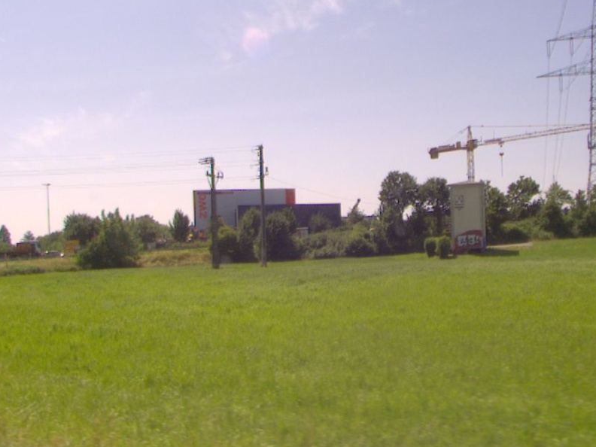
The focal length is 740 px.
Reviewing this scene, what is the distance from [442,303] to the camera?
97.6 ft

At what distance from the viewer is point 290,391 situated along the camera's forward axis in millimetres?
11754

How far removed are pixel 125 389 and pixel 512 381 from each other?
6.77 meters

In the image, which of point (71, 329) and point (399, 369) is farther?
point (71, 329)

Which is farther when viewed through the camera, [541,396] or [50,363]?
[50,363]

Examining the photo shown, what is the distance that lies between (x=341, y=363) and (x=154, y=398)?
4265 millimetres

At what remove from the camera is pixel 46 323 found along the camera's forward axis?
24.9 m

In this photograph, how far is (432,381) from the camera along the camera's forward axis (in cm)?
1219

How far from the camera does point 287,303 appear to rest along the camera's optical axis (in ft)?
106

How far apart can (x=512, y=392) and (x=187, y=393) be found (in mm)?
5421

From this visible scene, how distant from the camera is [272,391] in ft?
38.6

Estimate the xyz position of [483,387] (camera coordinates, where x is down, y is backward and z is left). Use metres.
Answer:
(2.56, -11.80, -3.03)

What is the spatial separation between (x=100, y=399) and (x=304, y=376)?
12.0ft

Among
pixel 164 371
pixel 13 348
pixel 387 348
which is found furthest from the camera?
pixel 13 348

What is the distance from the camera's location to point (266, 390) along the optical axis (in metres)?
12.1

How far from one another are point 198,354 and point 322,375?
14.1 feet

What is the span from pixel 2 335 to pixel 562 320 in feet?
54.5

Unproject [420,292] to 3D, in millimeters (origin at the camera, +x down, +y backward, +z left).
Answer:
(3330, -36820, -6184)

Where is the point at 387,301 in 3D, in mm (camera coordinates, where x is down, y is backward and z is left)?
(3263, -32065, -3957)

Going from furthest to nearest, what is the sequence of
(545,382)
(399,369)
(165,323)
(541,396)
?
(165,323) > (399,369) > (545,382) > (541,396)

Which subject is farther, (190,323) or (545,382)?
(190,323)

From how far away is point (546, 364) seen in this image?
43.5ft

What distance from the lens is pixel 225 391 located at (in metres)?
12.4
